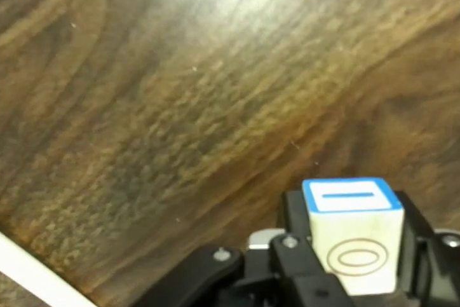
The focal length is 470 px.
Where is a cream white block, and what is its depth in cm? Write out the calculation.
Location: (356, 249)
Endpoints: (353, 178), (355, 295)
Size in the image = √((355 − 353)² + (295 − 178)²) = 117 px
Actual size ≈ 3.9 cm
Distance from the camera = focal length × actual size ÷ size in the image = 470 × 3.9 ÷ 117 = 15.7 cm
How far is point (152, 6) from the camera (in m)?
0.161
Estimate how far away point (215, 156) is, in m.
0.175
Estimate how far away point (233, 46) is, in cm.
16.5
